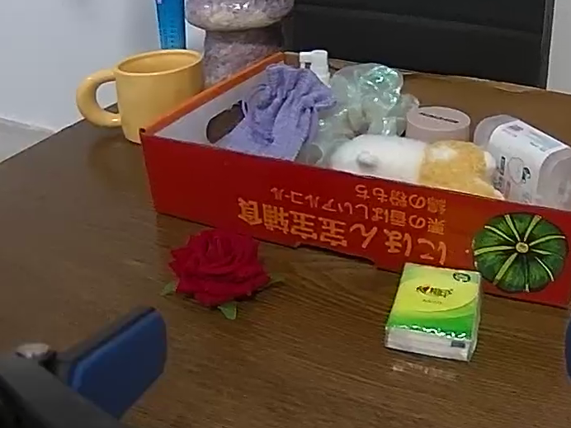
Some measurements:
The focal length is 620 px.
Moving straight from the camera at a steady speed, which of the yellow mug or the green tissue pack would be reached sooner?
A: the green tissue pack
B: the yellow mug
A
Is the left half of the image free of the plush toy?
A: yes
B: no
A
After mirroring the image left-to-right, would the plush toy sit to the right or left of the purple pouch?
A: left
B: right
A
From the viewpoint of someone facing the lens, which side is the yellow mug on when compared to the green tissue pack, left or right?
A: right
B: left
A
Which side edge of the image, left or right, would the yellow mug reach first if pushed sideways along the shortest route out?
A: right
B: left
B
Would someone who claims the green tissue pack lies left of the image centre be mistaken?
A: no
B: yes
B
